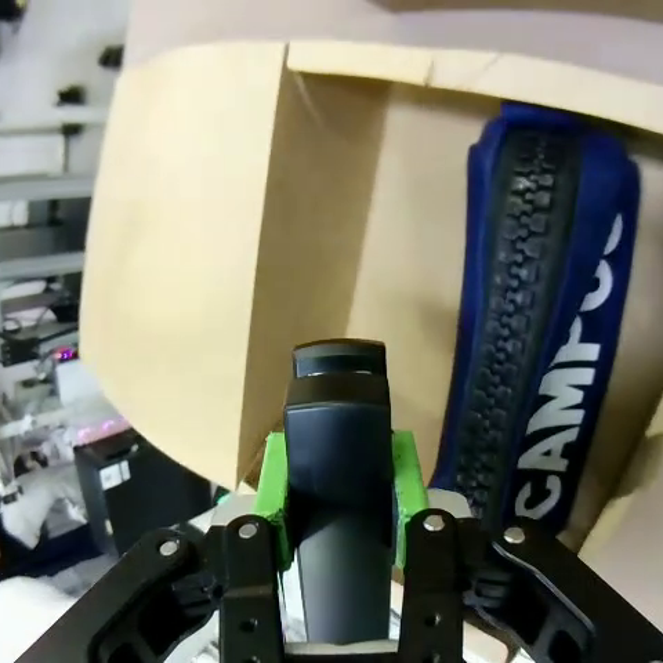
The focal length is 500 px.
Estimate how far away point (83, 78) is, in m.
2.103
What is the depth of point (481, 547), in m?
0.100
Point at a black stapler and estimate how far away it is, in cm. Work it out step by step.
Location: (339, 406)
Endpoints: (287, 493), (393, 489)
Span in pixels = √((393 - 287)² + (493 - 489)²) = 106 px
True span ≈ 2.7 cm
Distance from the camera = focal length × true span / span in pixels = 500 × 2.7 / 106 = 12.7 cm
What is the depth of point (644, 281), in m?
0.193
